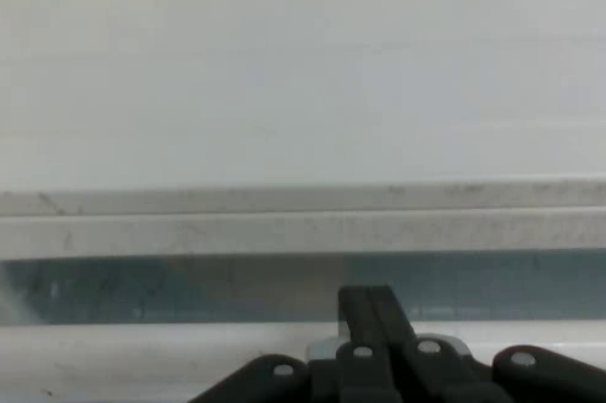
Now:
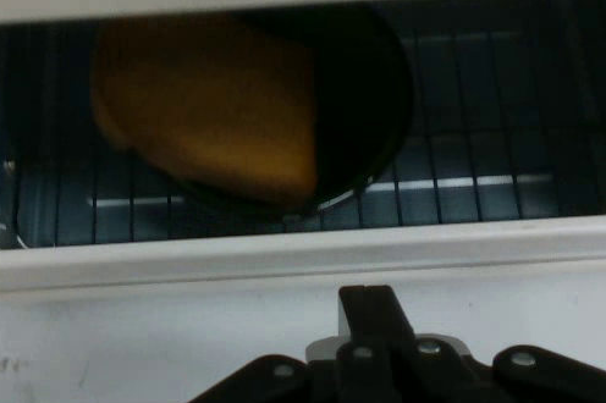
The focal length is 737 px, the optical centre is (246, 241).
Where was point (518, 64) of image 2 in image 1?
hidden
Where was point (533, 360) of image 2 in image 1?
on the gripper
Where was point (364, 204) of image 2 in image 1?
hidden
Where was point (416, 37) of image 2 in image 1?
hidden
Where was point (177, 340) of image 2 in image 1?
out of view
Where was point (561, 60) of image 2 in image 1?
hidden
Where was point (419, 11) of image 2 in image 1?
hidden
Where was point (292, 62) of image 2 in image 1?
hidden
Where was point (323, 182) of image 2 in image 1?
hidden
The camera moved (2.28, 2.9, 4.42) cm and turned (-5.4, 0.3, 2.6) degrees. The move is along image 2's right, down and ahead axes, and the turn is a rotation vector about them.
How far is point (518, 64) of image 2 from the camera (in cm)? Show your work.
Match in image 1: hidden, so can't triangulate
Depth ≈ 52.3 cm
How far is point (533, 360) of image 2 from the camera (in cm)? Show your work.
Match in image 1: it moves with the camera, so can't triangulate
Depth ≈ 14.4 cm
